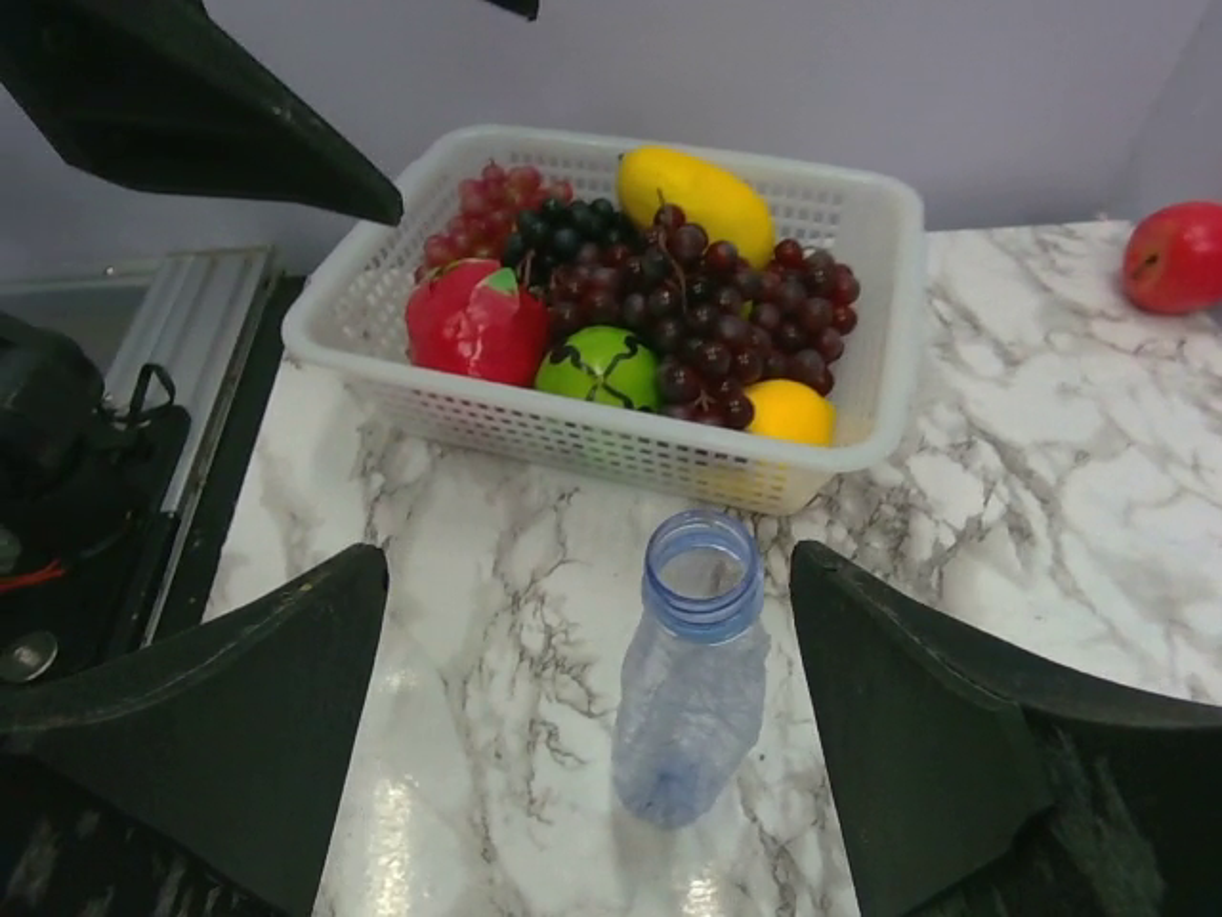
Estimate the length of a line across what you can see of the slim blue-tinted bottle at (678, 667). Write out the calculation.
True span ~ 5.0 cm
Endpoints: (624, 661), (765, 677)
Span in pixels = sqrt((765 - 624)**2 + (677 - 661)**2) = 142 px
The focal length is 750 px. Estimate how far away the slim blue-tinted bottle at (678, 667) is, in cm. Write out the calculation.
Depth = focal length * true span / span in pixels = 750 * 5.0 / 142 = 26.4 cm
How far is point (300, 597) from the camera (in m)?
0.113
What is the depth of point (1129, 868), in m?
0.056
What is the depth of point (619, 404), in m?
0.425
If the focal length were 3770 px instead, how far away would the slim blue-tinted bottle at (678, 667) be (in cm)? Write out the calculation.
Depth = focal length * true span / span in pixels = 3770 * 5.0 / 142 = 132.7 cm
